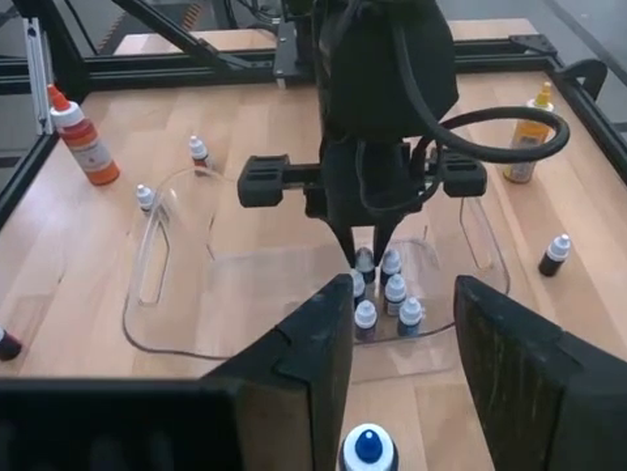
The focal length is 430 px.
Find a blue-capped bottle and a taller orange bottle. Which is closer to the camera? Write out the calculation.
Blue-capped bottle: at (369, 453), depth: about 22.8 cm
Taller orange bottle: at (76, 128), depth: about 44.7 cm
Depths: 22.8 < 44.7
Closer: blue-capped bottle
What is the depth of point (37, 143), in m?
0.551
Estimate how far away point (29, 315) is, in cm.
38.7
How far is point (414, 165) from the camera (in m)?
0.261
